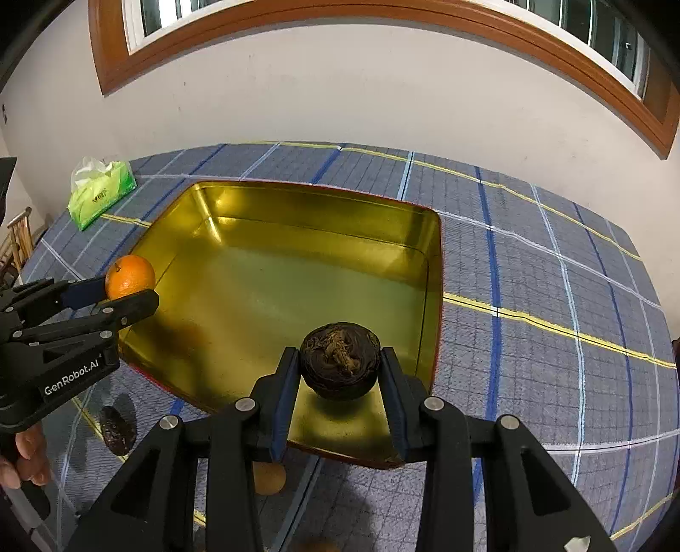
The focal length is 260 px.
The camera is separated from the spot at [561, 272] by 8.5 in.
The camera is separated from the spot at [407, 357] by 6.7 in.
The camera is separated from the spot at [154, 381] by 4.7 in.
The camera is separated from the spot at [460, 338] by 7.1 in.
